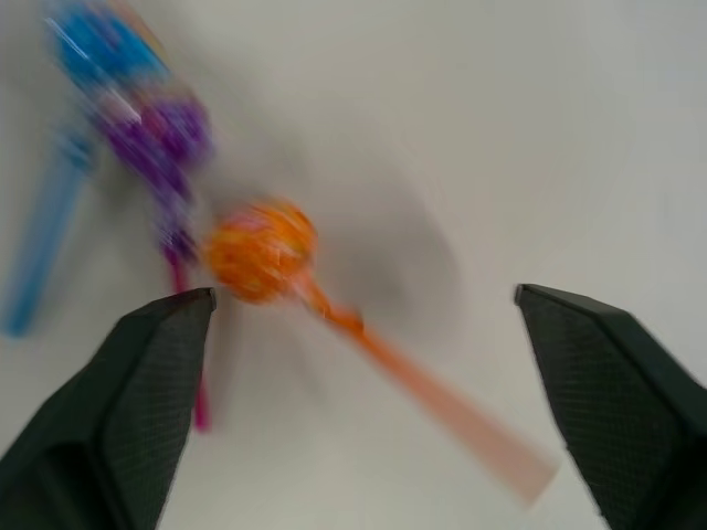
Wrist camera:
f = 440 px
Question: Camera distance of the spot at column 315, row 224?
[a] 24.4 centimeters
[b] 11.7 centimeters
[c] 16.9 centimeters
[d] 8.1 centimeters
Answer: b

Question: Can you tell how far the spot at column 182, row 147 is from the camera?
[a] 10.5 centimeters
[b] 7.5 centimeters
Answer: a

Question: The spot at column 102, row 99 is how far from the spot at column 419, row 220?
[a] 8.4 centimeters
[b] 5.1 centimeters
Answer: a

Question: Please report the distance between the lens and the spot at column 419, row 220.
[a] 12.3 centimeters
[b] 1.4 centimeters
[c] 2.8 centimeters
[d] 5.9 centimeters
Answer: a

